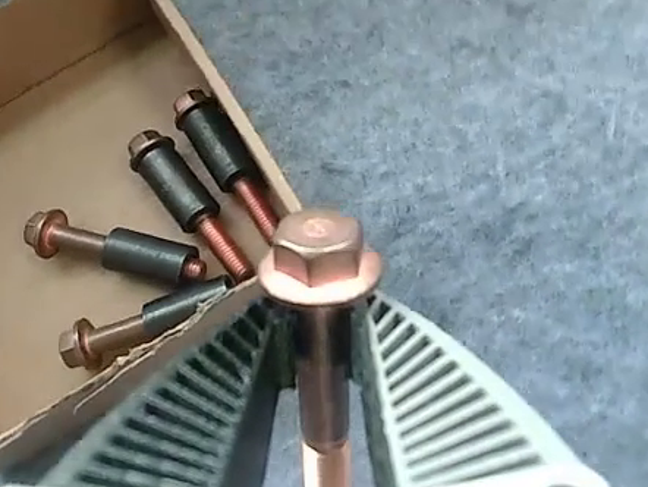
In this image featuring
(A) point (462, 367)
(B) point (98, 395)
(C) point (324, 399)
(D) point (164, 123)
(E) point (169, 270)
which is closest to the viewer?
(A) point (462, 367)

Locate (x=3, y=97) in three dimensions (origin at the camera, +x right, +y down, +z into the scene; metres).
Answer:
(-0.145, -0.066, 0.301)

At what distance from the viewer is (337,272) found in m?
0.111

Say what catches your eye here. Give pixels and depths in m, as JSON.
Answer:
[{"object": "cardboard box", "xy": [3, 75], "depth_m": 0.290}]

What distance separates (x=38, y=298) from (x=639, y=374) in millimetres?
236

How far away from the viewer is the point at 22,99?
30.6 cm

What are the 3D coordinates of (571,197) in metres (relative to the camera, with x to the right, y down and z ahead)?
(0.097, -0.018, 0.259)

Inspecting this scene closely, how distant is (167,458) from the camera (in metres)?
0.088

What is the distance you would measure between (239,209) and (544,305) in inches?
5.02

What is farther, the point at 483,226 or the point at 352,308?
the point at 483,226

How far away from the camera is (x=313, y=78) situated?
29.0cm

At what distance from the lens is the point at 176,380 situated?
0.333 feet

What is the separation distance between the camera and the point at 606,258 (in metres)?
0.251

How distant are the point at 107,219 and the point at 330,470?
18.4cm

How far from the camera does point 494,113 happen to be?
0.894 feet

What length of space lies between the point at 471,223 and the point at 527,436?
18.1 cm

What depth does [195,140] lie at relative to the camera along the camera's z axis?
0.891 ft

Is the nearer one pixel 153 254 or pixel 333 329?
pixel 333 329
